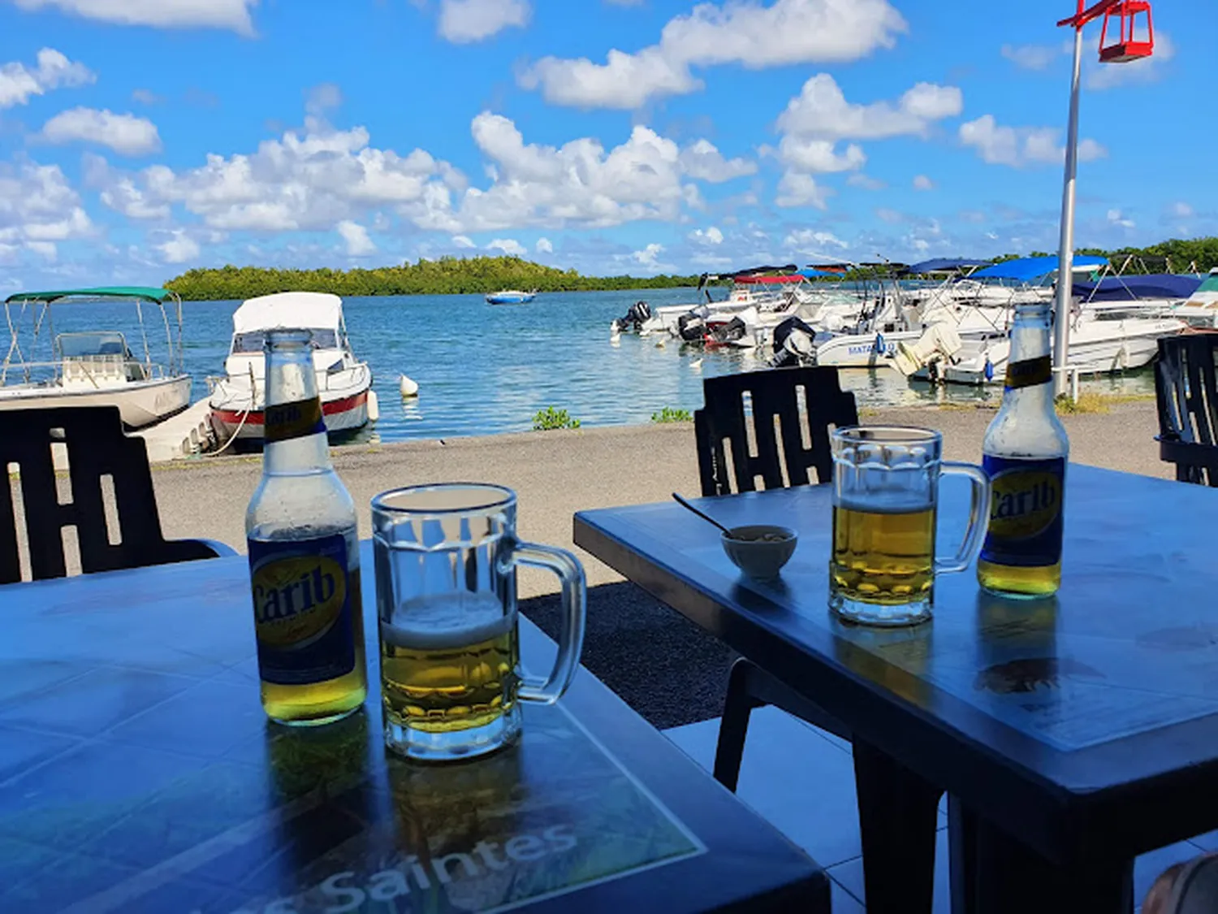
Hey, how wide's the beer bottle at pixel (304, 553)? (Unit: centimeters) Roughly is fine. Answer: A grasp on the beer bottle at pixel (304, 553) requires a jaw opening of about 6 centimeters.
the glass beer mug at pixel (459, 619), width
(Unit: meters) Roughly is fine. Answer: To grasp the glass beer mug at pixel (459, 619), the gripper must open about 0.11 meters.
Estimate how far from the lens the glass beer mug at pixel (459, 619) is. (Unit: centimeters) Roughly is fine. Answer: Measured from the camera, the glass beer mug at pixel (459, 619) is 82 centimeters away.
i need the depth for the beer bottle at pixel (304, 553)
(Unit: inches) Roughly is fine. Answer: From the lens, the beer bottle at pixel (304, 553) is about 33 inches away.
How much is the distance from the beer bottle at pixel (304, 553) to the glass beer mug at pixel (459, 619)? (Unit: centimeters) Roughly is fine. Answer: From the beer bottle at pixel (304, 553) to the glass beer mug at pixel (459, 619) it is 9 centimeters.
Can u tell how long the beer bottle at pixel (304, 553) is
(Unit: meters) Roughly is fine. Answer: Physically, the beer bottle at pixel (304, 553) is about 0.22 meters in length.
